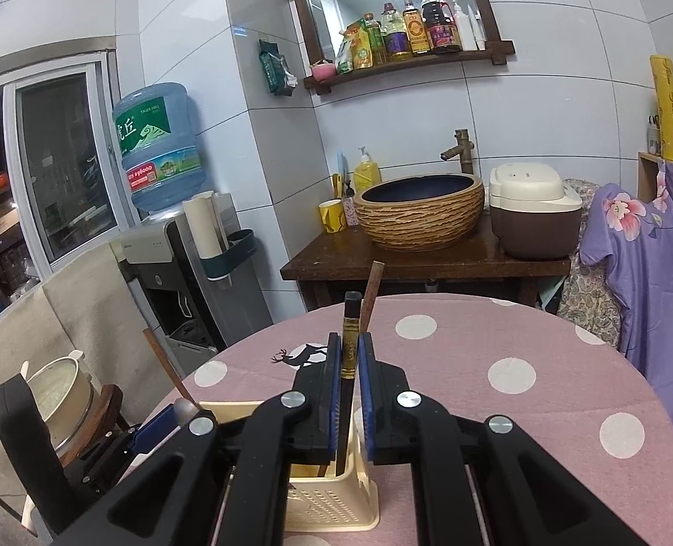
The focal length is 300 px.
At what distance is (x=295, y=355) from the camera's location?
1.653 ft

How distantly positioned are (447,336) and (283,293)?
2.237 feet

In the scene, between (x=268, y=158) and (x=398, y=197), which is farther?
(x=398, y=197)

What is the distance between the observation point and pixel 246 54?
70.2 cm

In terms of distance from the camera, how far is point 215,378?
48.6 centimetres

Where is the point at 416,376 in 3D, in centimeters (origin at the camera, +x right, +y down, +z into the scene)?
(11.2, 14.8, 39.5)

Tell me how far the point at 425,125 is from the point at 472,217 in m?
0.454

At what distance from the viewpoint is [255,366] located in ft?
1.632

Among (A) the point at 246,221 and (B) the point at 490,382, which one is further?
(A) the point at 246,221

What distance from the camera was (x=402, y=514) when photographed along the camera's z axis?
221 mm

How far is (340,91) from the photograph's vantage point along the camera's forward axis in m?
0.991

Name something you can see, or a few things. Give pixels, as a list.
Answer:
- black chopstick (351, 336)

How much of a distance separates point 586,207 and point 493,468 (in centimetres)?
81.3

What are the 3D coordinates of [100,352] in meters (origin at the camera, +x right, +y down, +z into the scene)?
(-0.801, 0.271, 0.744)

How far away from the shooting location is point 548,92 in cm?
68.5

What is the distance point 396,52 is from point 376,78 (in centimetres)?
15.7

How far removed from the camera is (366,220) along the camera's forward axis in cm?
78.3

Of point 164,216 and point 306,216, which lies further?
point 306,216
